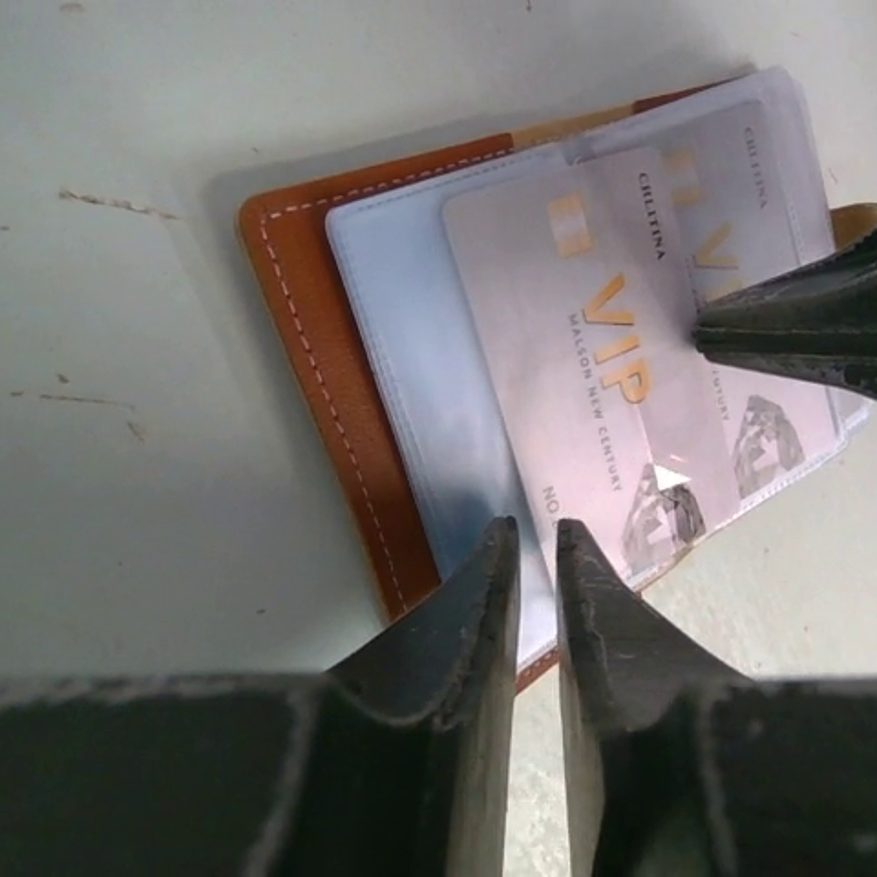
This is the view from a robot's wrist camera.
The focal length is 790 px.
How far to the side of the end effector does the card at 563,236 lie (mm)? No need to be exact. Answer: Right: 6 millimeters
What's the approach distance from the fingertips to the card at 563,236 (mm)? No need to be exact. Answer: Around 45 millimeters
